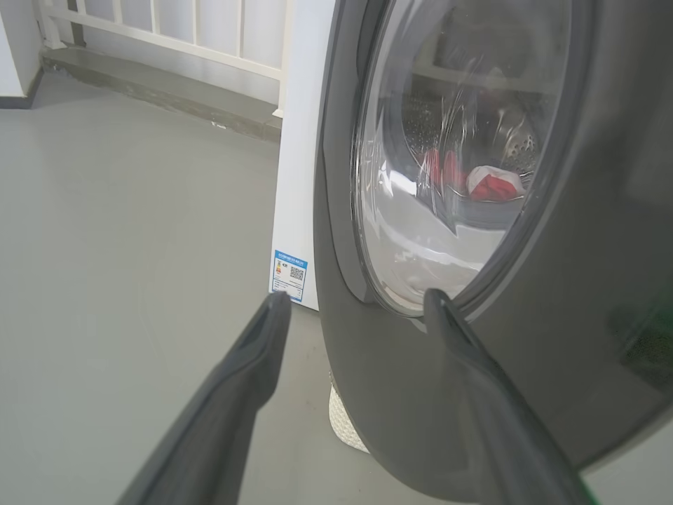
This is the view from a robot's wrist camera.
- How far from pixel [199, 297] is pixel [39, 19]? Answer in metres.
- About 1.5 meters, straight-line.
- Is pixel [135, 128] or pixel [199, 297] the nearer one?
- I'd say pixel [199, 297].
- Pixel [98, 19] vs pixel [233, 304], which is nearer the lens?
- Pixel [233, 304] is nearer.
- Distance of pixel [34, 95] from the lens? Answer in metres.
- About 1.3 meters.
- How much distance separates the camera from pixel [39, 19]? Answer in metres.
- Pixel [39, 19] sits about 1.4 meters away.
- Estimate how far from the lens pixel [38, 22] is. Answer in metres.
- Looks like 1.4 meters.
